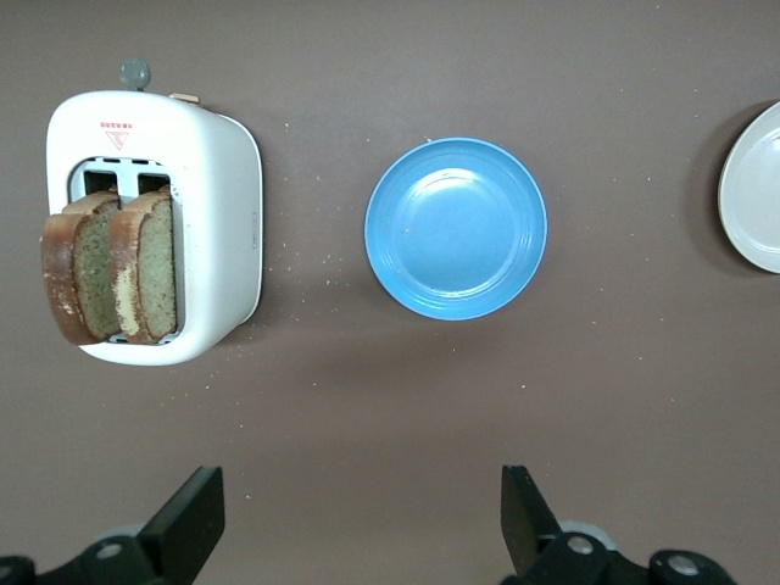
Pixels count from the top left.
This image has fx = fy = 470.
**Question:** How far ahead of the fingertips, along the gripper's axis, is the white toaster?
**Answer:** I'd say 20.7 cm.

**Question:** Does the slice at pixel [74, 243] lie on the left-hand or right-hand side of the gripper?
**Answer:** That's left.

**Question:** What forward distance along the approach axis separates the fingertips from the blue plate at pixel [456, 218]?
**Answer:** Estimated 37.6 cm.

**Question:** Give the horizontal offset in the image from the fingertips to the white toaster.
**Answer:** Should be 18.8 cm left.

**Question:** How far ahead, along the approach direction, is the slice at pixel [74, 243] from the gripper fingers?
**Answer:** 15.9 cm from the fingertips.

**Question:** In the wrist-mounted camera's frame, is an up or a down shift needed to point at the blue plate?
**Answer:** Up.

**Question:** For alignment with the blue plate, would you move the gripper left or right?
**Answer:** Hmm, right.

